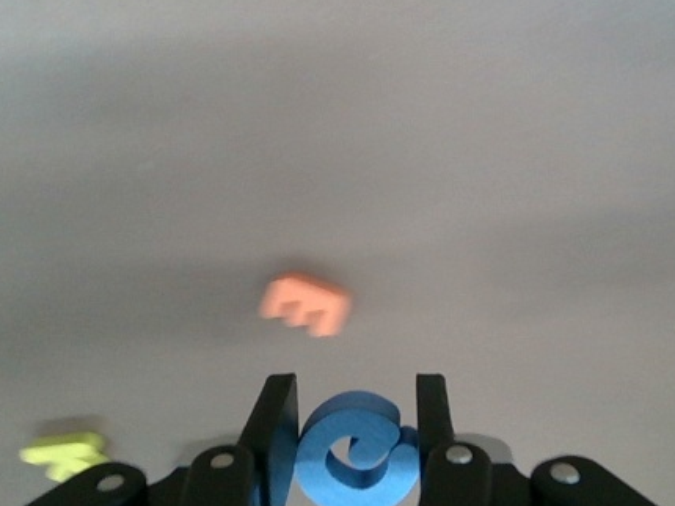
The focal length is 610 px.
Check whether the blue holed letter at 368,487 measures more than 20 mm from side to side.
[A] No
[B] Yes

B

